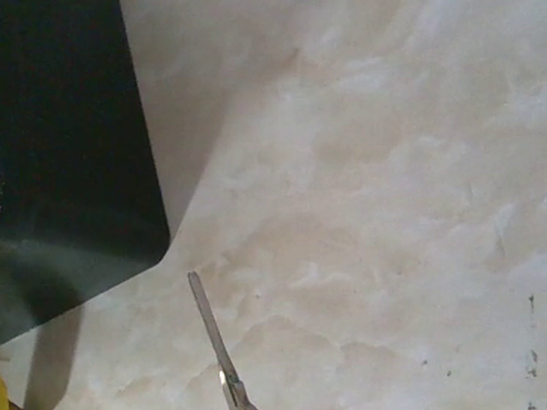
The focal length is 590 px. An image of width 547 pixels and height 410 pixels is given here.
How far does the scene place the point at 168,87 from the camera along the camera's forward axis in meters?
0.27

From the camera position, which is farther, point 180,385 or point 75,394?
point 75,394

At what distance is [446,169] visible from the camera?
0.20m

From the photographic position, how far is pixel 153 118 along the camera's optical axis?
0.27 meters

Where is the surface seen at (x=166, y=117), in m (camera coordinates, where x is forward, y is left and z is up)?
(0.270, 0.049, 0.040)

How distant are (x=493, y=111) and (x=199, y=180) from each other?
12.0 cm

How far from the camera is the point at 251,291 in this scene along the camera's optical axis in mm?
227

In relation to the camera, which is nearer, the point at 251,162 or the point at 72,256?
the point at 72,256

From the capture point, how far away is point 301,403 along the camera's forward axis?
206 millimetres

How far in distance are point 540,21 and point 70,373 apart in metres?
0.24

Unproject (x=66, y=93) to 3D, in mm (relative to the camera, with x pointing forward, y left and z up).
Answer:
(232, 82, 44)

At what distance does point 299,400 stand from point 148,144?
0.13 meters

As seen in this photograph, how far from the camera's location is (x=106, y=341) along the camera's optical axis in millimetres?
261

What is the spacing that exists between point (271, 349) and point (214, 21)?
14.7 centimetres

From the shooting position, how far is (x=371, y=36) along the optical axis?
0.734 ft

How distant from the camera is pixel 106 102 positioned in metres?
0.25

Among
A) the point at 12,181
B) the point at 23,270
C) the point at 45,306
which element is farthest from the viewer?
the point at 45,306

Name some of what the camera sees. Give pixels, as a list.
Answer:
- key (217, 338)
